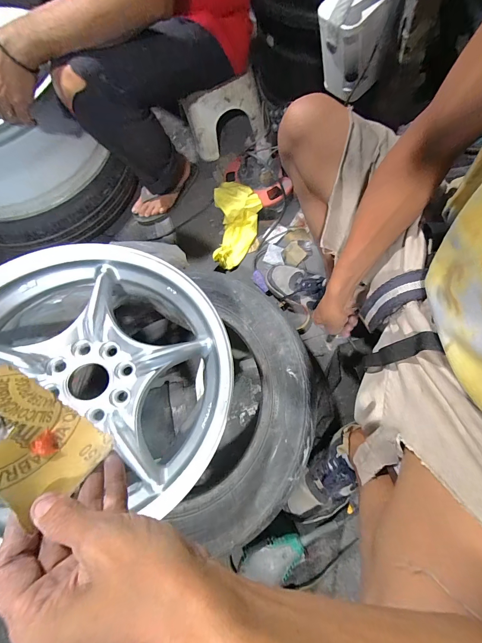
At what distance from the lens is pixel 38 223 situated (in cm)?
80.1

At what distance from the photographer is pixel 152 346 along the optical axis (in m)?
0.47

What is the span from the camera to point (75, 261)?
483 mm

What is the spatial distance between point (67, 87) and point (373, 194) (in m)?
0.52

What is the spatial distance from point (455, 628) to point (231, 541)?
1.257 feet

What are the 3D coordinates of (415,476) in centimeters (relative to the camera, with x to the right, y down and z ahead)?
(18.7, 16.2, 30.9)

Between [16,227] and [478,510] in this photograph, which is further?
[16,227]

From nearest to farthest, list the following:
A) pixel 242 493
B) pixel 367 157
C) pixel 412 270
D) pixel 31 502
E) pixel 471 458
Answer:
pixel 31 502 < pixel 471 458 < pixel 412 270 < pixel 367 157 < pixel 242 493

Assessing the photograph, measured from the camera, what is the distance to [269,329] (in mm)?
597

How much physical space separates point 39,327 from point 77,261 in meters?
0.16

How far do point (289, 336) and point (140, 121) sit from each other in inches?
20.58

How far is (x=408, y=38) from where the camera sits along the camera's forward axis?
19.10 inches

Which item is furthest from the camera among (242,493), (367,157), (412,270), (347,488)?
(347,488)

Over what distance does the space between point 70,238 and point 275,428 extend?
0.75 metres

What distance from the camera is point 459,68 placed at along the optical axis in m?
0.23

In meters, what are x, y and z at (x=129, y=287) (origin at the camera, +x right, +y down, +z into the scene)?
(-0.187, -0.063, 0.535)

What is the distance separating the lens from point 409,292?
0.36 m

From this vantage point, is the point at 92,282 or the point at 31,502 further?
the point at 92,282

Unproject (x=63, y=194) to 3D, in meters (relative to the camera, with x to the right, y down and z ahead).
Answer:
(-0.433, -0.323, 0.769)

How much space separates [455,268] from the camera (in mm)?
279

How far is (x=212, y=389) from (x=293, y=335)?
198 mm

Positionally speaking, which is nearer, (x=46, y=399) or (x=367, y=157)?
(x=46, y=399)

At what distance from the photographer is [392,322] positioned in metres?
0.40
